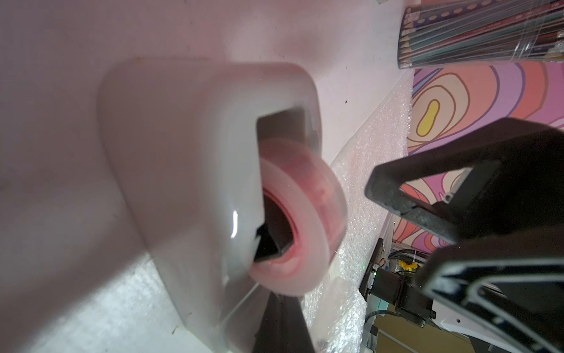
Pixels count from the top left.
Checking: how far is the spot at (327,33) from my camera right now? 0.149 m
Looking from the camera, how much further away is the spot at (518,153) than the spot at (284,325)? 0.037 m
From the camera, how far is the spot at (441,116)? 0.521 m
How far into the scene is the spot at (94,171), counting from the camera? 0.063 m
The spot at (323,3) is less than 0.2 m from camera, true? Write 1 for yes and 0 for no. 1
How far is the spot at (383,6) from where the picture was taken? 0.239 m
